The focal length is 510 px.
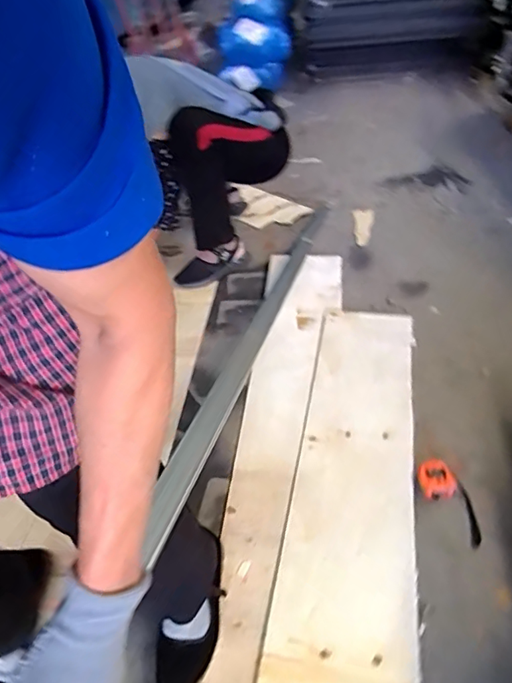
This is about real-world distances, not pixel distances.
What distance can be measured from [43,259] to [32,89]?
0.309 feet

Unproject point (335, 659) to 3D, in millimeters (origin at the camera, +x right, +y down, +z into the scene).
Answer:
(117, 468, 801)

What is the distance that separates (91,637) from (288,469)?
0.701 m

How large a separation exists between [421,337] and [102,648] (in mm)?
1126

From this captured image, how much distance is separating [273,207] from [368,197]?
380mm

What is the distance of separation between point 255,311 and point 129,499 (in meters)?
1.117

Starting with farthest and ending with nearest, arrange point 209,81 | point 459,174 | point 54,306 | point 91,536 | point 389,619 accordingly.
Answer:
point 459,174 → point 209,81 → point 389,619 → point 54,306 → point 91,536

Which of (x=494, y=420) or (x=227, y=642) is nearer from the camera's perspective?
(x=227, y=642)

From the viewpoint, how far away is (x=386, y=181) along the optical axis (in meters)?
2.080

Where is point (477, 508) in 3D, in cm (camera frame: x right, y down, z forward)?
(40.4, 30.0, 96.2)

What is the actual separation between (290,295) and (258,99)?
0.693m

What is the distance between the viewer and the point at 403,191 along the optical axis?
2.021 meters

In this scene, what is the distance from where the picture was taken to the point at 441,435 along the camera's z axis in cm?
109.1

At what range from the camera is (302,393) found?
123.2cm

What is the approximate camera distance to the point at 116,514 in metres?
0.376

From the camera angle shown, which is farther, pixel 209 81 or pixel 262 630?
pixel 209 81

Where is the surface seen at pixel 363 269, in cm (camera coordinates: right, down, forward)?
(34.0, -23.0, 159.5)

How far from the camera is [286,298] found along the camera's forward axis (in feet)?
4.900

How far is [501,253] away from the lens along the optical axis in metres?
1.628

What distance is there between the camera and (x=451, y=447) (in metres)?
1.066

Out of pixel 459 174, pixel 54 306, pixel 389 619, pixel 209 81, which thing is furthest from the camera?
pixel 459 174

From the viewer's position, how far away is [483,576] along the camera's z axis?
0.865 m

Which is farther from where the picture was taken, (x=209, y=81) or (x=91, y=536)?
(x=209, y=81)
